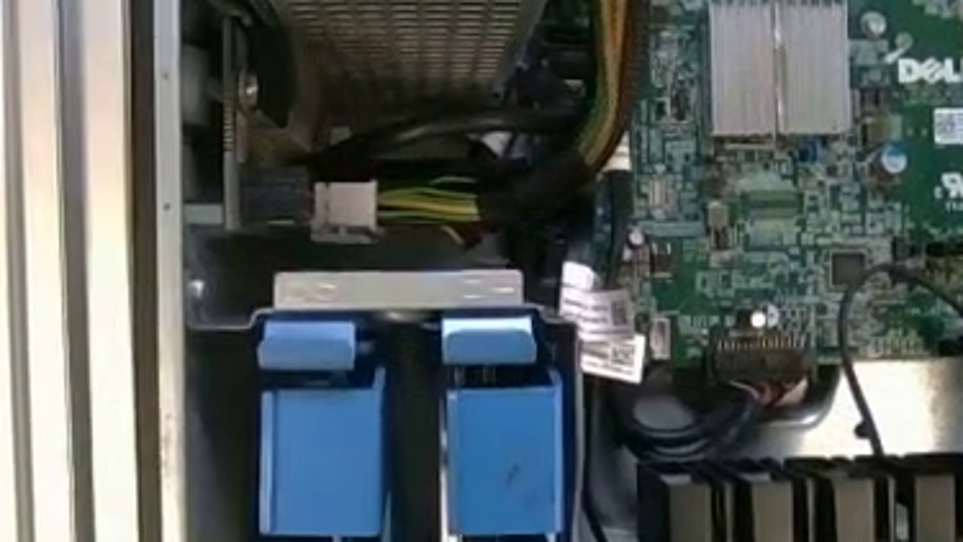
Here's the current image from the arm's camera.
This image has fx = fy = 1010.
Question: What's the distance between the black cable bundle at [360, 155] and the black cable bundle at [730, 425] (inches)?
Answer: approx 5.6 inches

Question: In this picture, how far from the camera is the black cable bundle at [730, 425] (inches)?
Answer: The camera is 12.0 inches from the black cable bundle at [730, 425].

